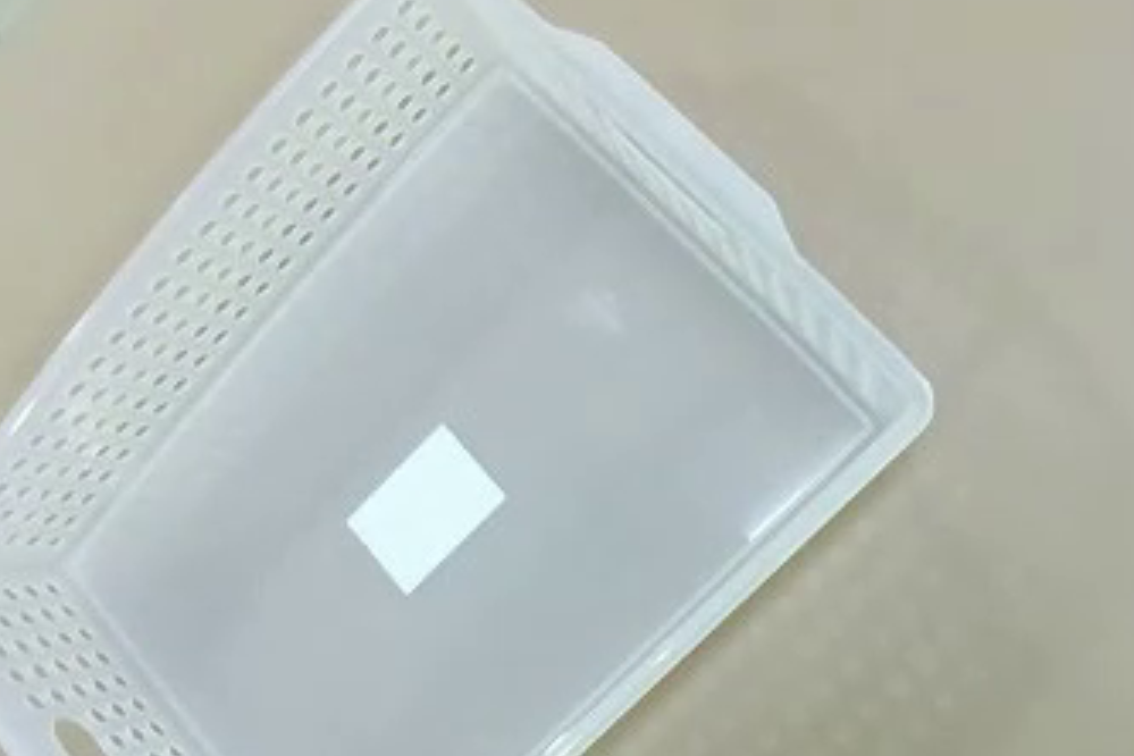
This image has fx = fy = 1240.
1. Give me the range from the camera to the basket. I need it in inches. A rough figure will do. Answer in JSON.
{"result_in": 17}
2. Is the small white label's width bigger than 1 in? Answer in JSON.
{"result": true}
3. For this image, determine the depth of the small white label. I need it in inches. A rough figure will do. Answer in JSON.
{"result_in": 17}
